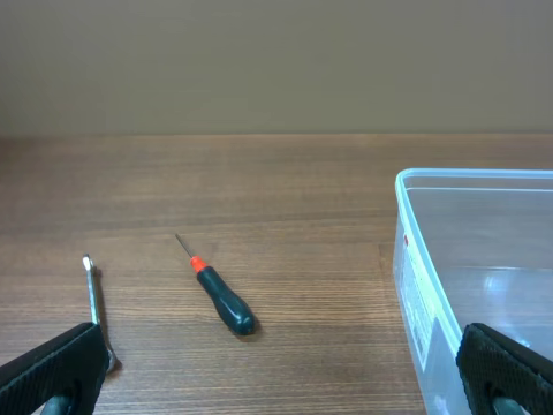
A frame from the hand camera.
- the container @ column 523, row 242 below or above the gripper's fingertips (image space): above
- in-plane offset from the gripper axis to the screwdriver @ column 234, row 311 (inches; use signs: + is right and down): -1.5, 5.1
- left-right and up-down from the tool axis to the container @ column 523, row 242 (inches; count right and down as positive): 8.3, 3.9
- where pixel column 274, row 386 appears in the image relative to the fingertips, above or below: below
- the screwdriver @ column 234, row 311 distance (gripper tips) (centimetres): 20.6
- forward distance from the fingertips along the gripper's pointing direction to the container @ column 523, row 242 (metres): 0.211
